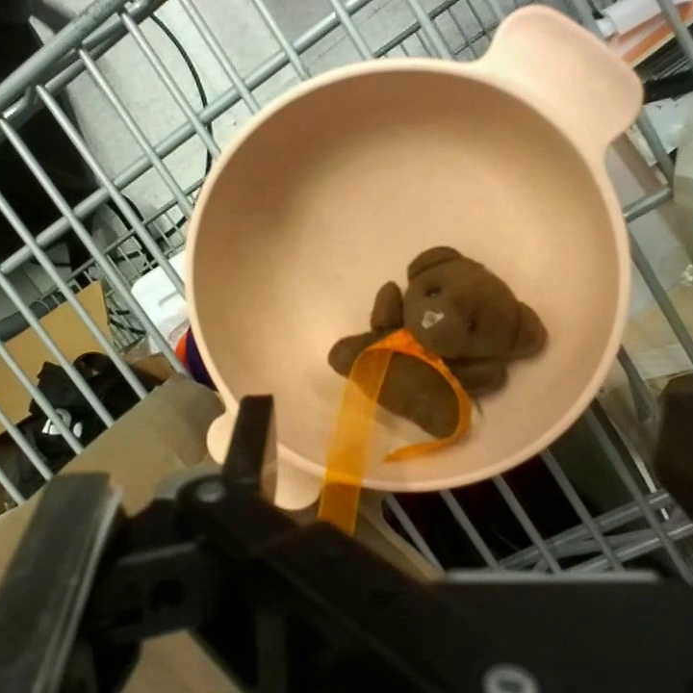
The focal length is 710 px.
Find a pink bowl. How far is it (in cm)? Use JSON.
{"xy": [296, 193], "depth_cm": 21.1}
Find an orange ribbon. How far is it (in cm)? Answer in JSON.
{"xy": [355, 414], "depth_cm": 21.0}
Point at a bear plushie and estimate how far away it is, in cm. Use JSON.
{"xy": [464, 322], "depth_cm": 20.2}
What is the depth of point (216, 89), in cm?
93.5
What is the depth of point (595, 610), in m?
0.090
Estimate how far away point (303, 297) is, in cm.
22.6
